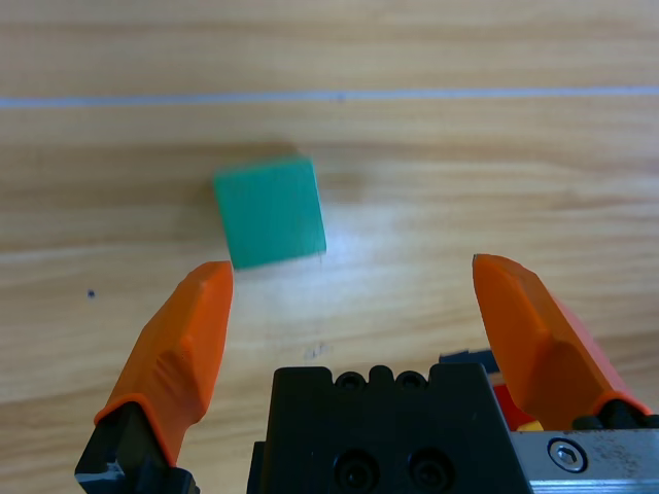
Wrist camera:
Q1. the green cube @ (x=270, y=211) how wide
A1. About 4.0 centimeters.

Q2. Distance of the green cube @ (x=270, y=211) from the lens?
A2. Around 16.4 centimeters.

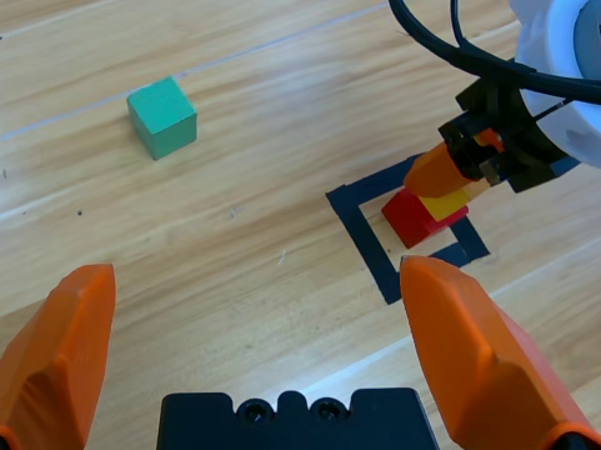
Q3. Distance of the green cube @ (x=164, y=118) from the lens?
A3. Around 37.5 centimeters.

